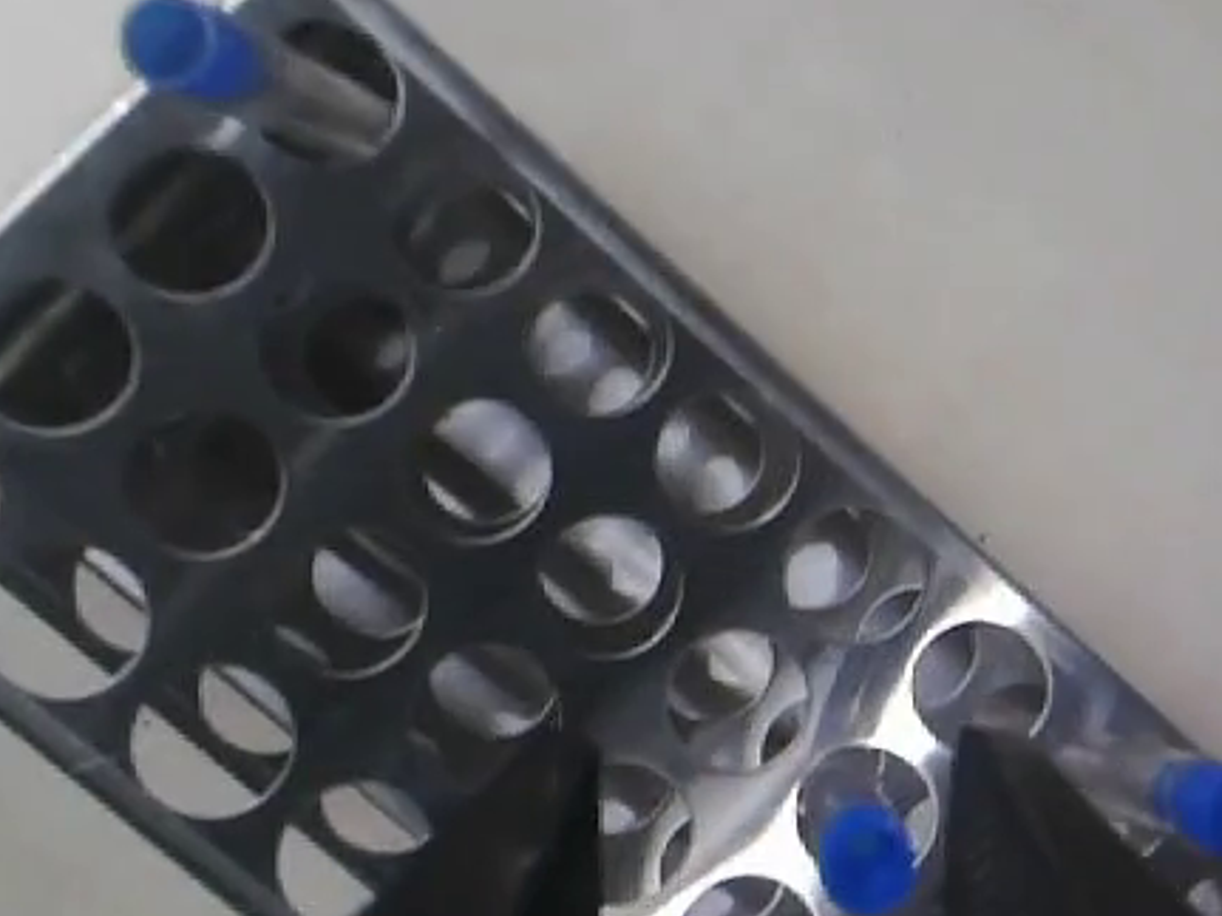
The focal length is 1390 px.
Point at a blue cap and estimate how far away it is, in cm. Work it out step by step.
Location: (863, 849)
Opposite edges: (849, 806), (884, 911)
Size in pixels = sqrt((884 - 849)**2 + (911 - 806)**2) = 111 px
True size ~ 1.5 cm
Distance from the camera = focal length * true size / size in pixels = 1390 * 1.5 / 111 = 18.8 cm
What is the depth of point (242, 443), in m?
0.199
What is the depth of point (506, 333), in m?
0.202
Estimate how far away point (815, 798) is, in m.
0.210
